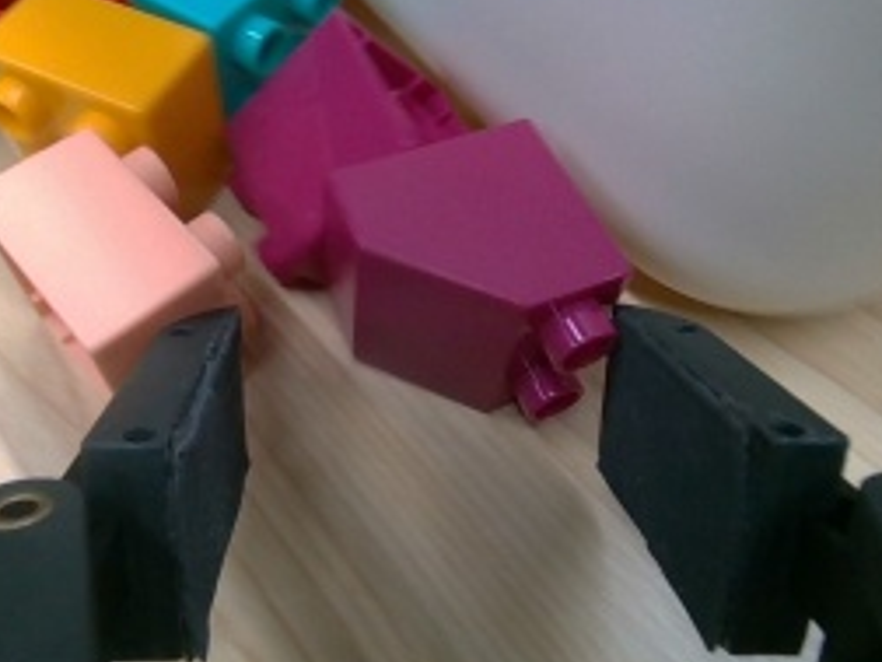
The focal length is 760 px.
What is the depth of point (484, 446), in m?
0.117
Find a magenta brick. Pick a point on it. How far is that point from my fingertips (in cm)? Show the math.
Where the fingertips would meet: pixel (419, 352), depth ≈ 11.2 cm
Magenta brick: pixel (477, 260), depth ≈ 8.7 cm
Ahead = object depth − fingertip depth = 8.7 − 11.2 = -2.5 cm
Right of the fingertips ≈ 0.5 cm
Down from the fingertips ≈ -1.2 cm
Straight-line distance = √(ahead² + right² + down²) = √((-2.5)² + 0.5² + (-1.2)²) = 2.8 cm
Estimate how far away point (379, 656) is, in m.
0.101
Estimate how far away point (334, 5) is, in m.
0.136
